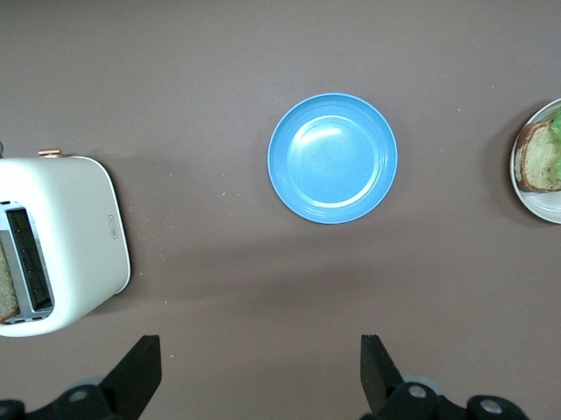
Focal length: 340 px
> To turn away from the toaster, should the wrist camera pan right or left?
Right
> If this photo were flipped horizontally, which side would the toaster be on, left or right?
Right
